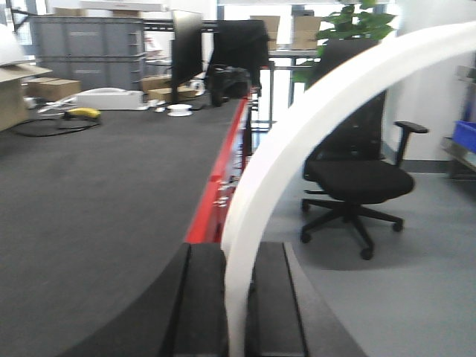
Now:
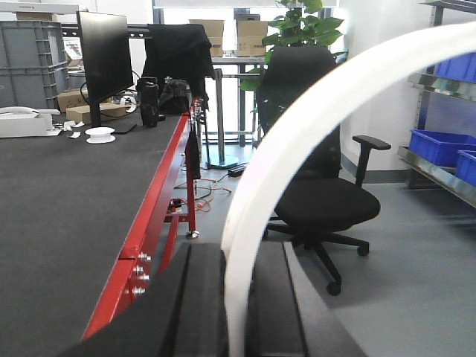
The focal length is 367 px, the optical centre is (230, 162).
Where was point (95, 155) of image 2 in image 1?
[177, 124]
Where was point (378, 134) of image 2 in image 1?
[424, 125]
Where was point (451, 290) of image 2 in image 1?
out of view
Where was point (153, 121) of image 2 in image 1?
[219, 102]
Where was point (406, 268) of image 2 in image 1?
[439, 246]
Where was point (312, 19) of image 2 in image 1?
[366, 15]
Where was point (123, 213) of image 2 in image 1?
[202, 159]
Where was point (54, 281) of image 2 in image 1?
[166, 190]
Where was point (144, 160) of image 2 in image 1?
[212, 129]
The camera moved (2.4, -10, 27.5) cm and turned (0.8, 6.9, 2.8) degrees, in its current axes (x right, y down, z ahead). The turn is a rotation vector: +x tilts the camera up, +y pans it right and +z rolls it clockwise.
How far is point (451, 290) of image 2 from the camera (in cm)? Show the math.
Same point in image 1: out of view, so can't triangulate
Depth by eye ≈ 177.0 cm
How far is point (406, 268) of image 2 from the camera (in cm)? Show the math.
Same point in image 1: (439, 246)
Lens distortion: small
With the camera's turn undone = (439, 246) rotated by (-0.8, -6.9, -2.8) degrees = (388, 238)
Shift in y = 238 - 268 = -30 px
Pixels from centre = 238 - 162 = 76 px
Depth = (focal length × move down - pixels from centre × move ahead) / shift = (367 × (-10) - 76 × 27.5) / (-30) = (-3670 - 2090) / (-30) = -5760 / (-30) = 192.0 cm
